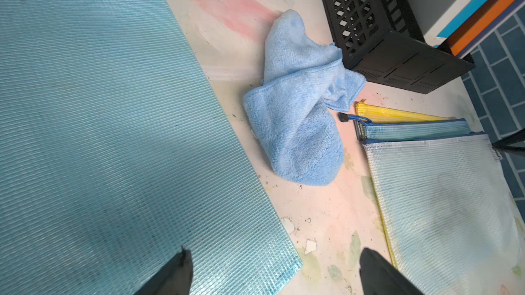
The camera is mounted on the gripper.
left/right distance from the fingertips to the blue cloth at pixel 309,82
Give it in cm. Right by 3.5 cm.
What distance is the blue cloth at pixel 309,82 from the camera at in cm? Approx. 20.3 cm.
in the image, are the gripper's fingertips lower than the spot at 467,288 No.
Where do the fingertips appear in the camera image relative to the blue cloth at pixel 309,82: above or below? Below.
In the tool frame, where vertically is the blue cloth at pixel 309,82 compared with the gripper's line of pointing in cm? Up by 4.7 cm.
